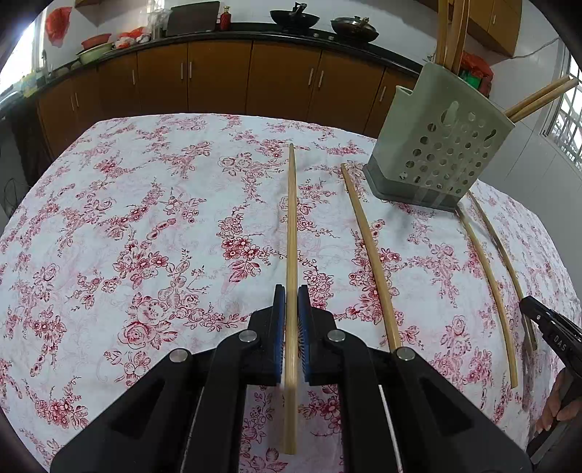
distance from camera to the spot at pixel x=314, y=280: 14.2 cm
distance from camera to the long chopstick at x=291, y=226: 16.3 cm
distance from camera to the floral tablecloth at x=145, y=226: 14.4 cm
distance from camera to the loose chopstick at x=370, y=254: 16.0 cm
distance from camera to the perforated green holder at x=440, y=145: 15.9 cm
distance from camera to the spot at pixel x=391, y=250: 16.9 cm
